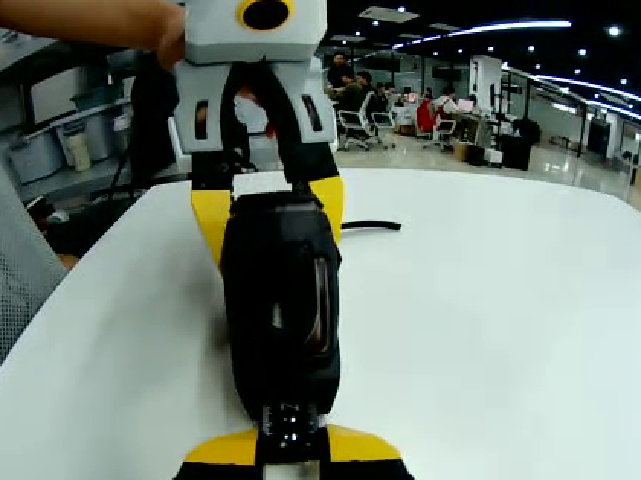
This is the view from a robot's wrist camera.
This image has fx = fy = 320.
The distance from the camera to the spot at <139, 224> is 0.334 m.
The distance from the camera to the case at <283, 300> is 0.115 m.
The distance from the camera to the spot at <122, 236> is 0.306 m.
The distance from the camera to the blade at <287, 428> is 0.107 m.
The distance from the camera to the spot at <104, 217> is 1.105 m.
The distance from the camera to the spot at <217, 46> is 0.136 m.
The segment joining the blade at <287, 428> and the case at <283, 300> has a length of 0.050 m.
